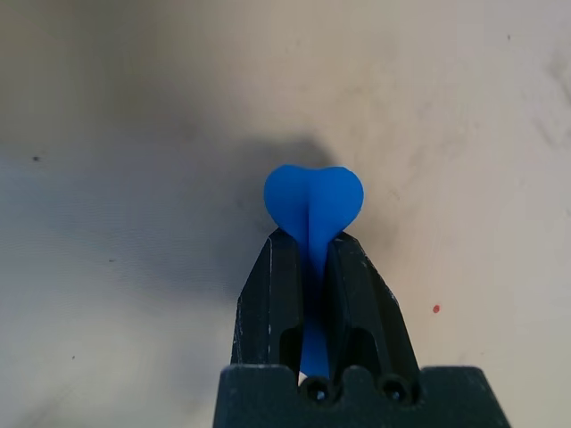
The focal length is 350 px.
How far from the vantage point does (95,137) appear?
0.318 ft

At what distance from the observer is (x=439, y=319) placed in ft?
0.379

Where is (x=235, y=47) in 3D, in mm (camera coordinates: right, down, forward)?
(-12, -45, 94)

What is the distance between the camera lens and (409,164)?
10.2 centimetres

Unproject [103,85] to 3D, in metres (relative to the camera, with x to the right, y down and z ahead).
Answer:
(-0.048, -0.035, 0.094)

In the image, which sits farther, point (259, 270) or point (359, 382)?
point (259, 270)

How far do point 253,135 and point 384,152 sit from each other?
0.124 feet

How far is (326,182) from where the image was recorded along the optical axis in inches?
3.75

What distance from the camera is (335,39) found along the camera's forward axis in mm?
94

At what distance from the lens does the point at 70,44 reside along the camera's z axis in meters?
0.092

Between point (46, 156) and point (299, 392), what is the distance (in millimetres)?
91

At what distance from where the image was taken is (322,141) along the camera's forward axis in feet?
0.328

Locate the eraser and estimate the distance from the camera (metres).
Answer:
[312,201], 0.096 metres

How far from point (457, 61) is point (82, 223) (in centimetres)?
11.6

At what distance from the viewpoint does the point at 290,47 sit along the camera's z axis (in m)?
0.094

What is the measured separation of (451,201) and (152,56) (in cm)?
9.5

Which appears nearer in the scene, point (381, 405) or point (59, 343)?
point (381, 405)
